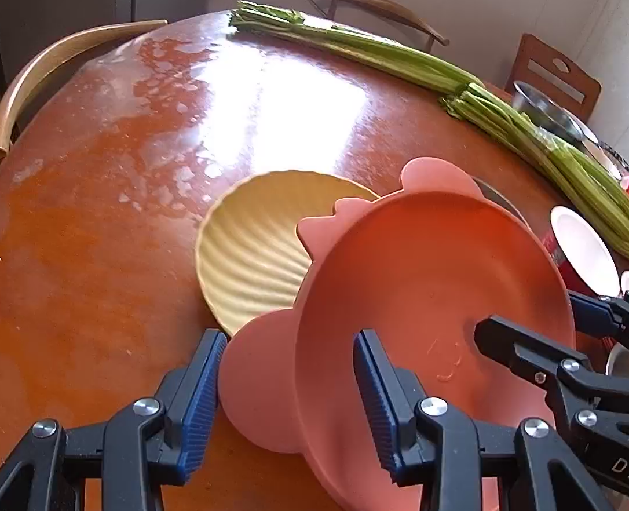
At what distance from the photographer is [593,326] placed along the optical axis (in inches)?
5.50

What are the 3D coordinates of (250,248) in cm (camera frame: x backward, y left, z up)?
(-22.1, 4.0, 0.4)

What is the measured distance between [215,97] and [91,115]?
0.131 meters

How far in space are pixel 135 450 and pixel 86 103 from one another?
35.2 centimetres

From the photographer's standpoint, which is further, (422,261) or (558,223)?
(558,223)

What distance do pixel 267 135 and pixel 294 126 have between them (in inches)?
1.41

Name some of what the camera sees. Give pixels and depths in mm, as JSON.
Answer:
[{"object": "pink plate", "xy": [414, 282], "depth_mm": 158}, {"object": "yellow shell-shaped plate", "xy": [252, 236], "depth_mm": 225}, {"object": "round wooden table", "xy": [77, 236], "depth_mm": 202}]

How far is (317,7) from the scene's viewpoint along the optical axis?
1092 mm

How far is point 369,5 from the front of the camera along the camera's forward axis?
3.392ft

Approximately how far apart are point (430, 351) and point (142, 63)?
0.427m

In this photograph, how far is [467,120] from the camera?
472 mm

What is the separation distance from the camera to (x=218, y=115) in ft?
1.036

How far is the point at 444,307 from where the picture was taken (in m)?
0.159

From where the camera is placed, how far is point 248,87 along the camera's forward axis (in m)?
0.360

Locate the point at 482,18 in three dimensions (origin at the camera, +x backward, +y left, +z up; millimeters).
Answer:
(-1032, -667, 904)

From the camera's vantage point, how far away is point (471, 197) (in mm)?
161

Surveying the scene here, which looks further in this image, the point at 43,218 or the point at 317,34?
the point at 317,34

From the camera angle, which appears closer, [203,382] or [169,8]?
[203,382]
